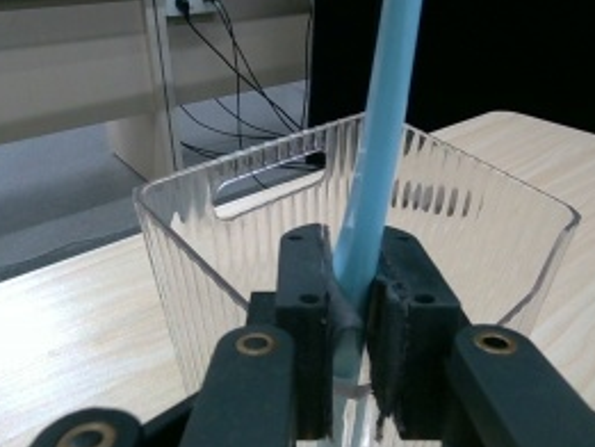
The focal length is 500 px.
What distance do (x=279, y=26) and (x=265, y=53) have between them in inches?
3.76

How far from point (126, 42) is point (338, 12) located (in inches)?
21.98

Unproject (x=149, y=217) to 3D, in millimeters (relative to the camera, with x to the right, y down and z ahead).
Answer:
(-41, -2, 137)

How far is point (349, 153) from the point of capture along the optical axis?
7.76 inches

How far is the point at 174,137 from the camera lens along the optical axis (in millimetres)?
1527

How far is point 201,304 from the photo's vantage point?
0.425 feet

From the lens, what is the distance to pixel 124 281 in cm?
28.4

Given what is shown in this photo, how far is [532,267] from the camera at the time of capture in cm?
16.5

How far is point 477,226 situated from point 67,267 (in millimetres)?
234

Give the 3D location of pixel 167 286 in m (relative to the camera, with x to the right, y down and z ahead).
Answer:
(-0.038, 0.018, 0.145)

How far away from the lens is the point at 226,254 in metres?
0.18

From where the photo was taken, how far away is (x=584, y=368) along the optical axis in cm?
23.3

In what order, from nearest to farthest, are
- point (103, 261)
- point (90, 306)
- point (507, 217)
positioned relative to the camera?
point (507, 217), point (90, 306), point (103, 261)

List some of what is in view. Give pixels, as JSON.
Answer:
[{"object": "light-blue stick", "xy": [377, 172]}]

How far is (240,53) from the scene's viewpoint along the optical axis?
5.012ft

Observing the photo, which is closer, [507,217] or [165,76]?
[507,217]

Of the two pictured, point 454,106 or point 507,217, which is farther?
point 454,106

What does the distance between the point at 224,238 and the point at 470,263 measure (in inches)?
3.58
